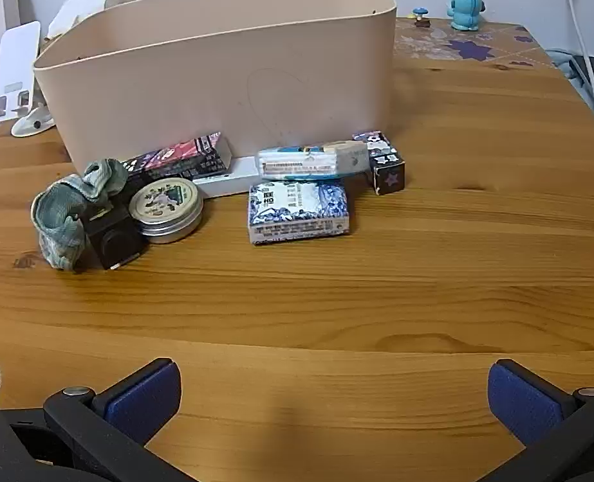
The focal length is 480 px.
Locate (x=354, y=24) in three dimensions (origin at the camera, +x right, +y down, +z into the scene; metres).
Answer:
(0.036, -0.146, 0.299)

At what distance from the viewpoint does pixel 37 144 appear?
482 mm

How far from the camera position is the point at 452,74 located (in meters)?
0.494

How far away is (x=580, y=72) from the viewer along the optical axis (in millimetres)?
590

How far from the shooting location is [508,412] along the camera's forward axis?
0.113 metres

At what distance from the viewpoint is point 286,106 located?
1.110ft

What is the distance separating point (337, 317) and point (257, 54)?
18.1 centimetres

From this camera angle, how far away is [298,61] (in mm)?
314

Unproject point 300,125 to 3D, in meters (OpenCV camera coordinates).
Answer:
(0.002, -0.086, 0.351)

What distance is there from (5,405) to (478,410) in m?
0.259

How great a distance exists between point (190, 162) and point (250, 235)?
7.2 centimetres

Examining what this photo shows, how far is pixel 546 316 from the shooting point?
239mm

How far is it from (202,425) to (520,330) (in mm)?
173

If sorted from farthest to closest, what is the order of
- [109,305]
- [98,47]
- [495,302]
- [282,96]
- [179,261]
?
[98,47]
[282,96]
[179,261]
[109,305]
[495,302]

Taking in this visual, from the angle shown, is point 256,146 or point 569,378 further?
point 256,146

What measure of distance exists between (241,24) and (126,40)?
127 mm

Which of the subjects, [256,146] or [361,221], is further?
[256,146]

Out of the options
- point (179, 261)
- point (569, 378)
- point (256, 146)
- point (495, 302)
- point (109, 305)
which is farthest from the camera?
point (256, 146)

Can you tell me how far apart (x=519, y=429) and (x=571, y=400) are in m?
0.025

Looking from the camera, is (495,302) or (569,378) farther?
(495,302)

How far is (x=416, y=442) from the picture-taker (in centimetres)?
19.8

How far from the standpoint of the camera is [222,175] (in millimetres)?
349

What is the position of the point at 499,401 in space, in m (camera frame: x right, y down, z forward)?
(0.056, 0.045, 0.120)
